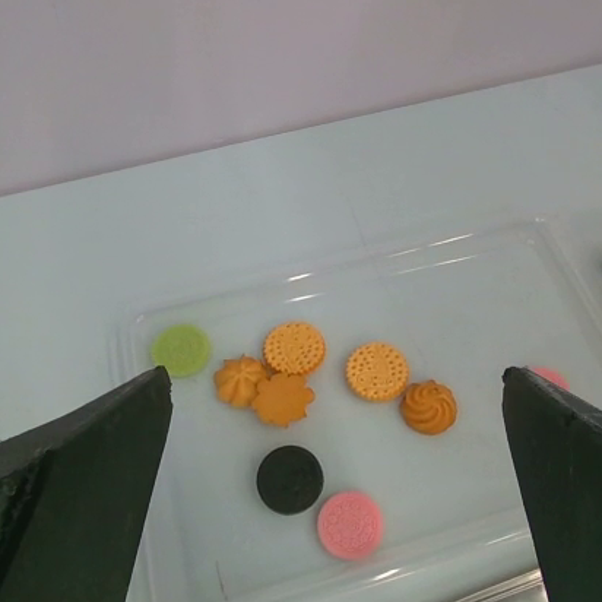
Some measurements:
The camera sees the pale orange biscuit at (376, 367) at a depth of 0.435 m.
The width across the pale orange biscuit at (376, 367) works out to 0.047 m.
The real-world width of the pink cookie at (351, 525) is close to 0.043 m.
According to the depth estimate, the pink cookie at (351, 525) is 0.380 m from the camera.
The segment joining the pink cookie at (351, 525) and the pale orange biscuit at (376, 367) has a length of 0.116 m.
